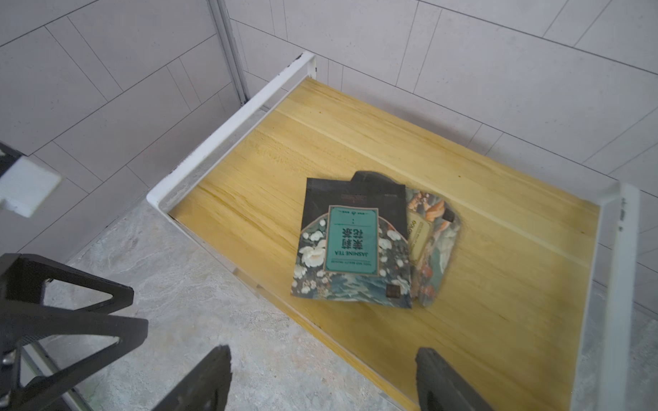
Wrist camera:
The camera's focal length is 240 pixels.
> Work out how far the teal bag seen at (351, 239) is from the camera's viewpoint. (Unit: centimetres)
17.4 centimetres.
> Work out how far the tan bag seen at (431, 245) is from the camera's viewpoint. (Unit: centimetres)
17.9 centimetres.
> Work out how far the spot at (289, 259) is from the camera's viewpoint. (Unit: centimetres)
17.6 centimetres.
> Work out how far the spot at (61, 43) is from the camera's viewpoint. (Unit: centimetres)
42.1 centimetres.
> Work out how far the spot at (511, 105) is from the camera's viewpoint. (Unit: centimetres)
40.8 centimetres.
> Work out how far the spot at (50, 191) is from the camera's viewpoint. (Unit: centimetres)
14.9 centimetres.
